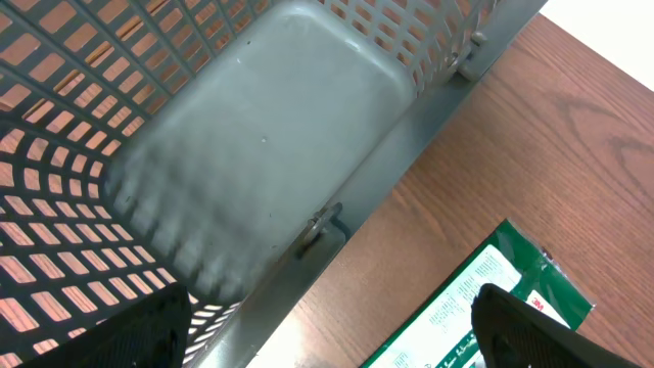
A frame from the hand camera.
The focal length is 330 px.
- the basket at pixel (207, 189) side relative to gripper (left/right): left
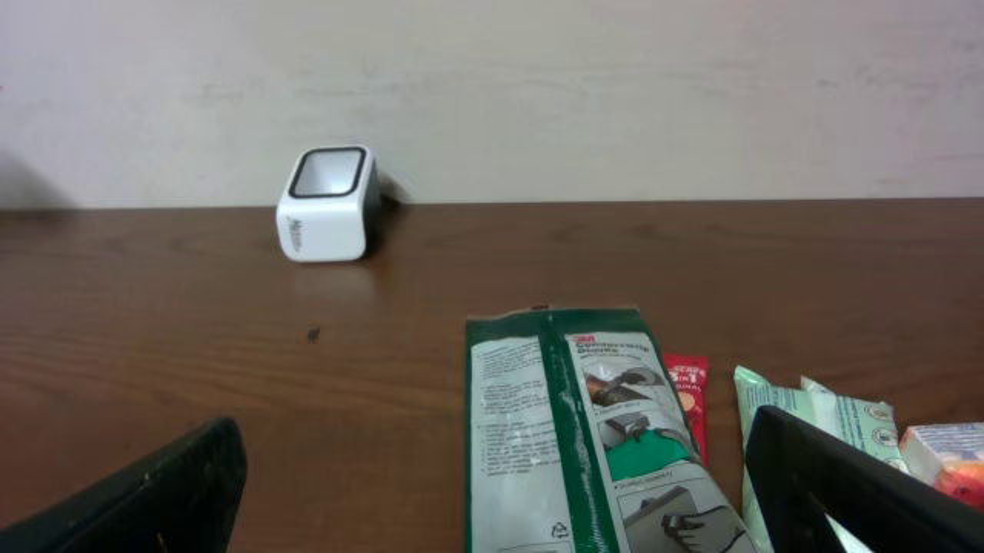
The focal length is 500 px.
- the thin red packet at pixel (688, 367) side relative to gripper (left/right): right
